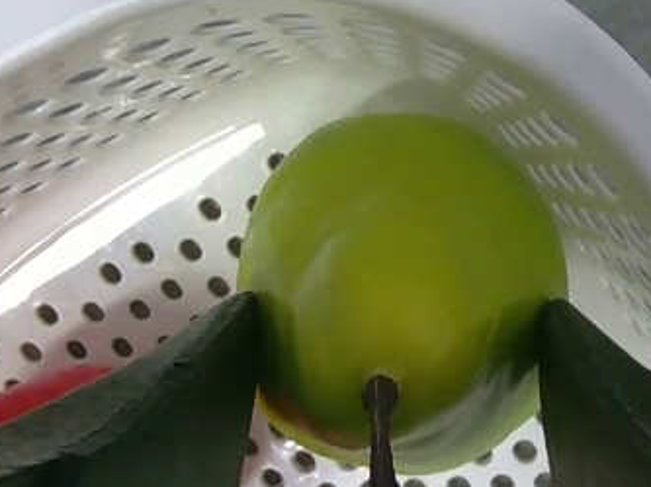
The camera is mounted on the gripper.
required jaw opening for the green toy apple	7 centimetres
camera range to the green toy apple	13 centimetres
